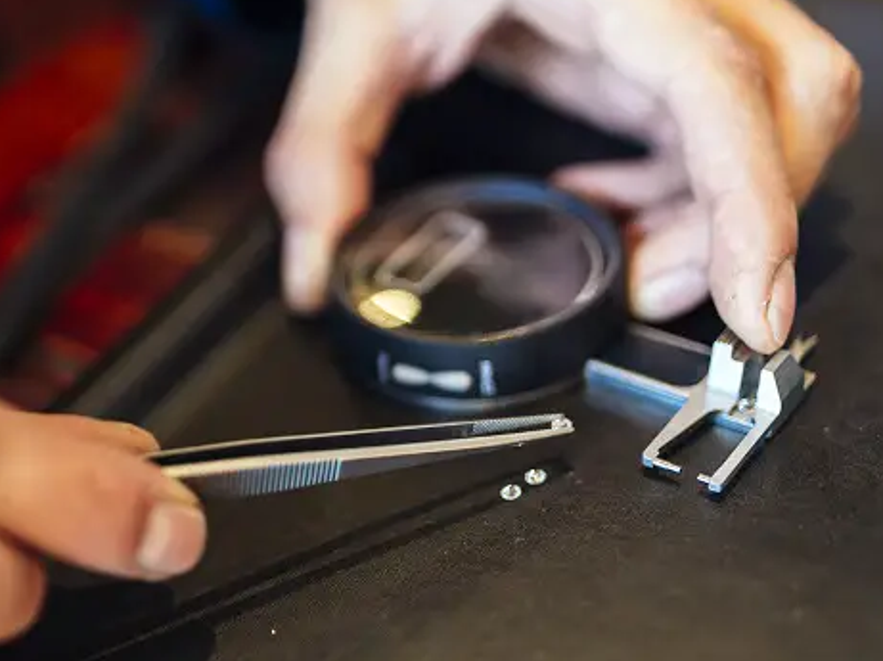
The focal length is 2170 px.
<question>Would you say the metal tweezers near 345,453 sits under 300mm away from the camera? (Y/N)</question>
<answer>N</answer>
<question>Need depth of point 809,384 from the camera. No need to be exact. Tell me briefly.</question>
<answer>The camera sees point 809,384 at a depth of 367mm.</answer>
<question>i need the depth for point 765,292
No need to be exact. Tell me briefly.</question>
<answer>Along the camera's viewing axis, point 765,292 is 367mm out.</answer>
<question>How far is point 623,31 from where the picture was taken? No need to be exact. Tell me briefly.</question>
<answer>From the viewpoint of this photo, point 623,31 is 402mm away.</answer>
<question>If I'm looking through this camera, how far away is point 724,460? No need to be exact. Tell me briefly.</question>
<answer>Point 724,460 sits 354mm from the camera.</answer>
